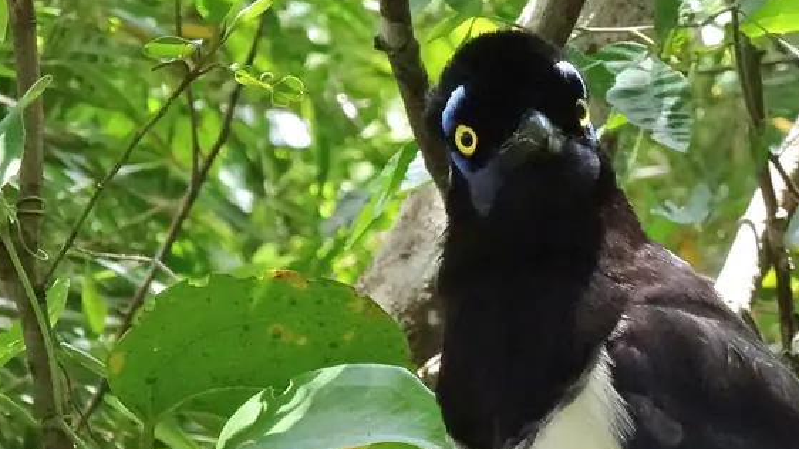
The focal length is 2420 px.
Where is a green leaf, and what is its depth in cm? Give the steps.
Pixel: (245, 338)
Edges: (108, 361), (390, 318)
Size in pixels = √((390 - 108)² + (361 - 318)²) = 285 px
Physical size ≈ 8.0 cm
Distance = focal length × physical size / size in pixels = 2420 × 8.0 / 285 = 67.9 cm
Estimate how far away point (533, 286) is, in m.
0.716
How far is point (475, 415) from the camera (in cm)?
69.8
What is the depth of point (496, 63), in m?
0.704
